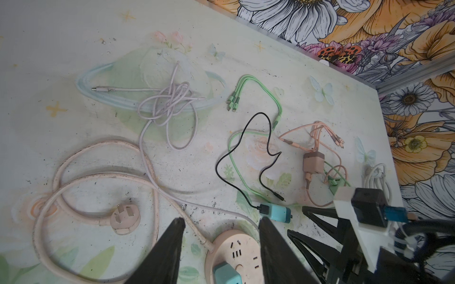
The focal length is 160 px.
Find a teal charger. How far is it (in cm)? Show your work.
Pixel: (225, 272)
Opposite edges: (213, 272), (238, 272)
Span in pixels = 238 - 213 = 25 px
Real span ≈ 3.7 cm
Depth = focal length · real span / span in pixels = 160 · 3.7 / 25 = 23.7 cm
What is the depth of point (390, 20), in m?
0.456
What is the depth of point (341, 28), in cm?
48.7
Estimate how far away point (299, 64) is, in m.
0.506
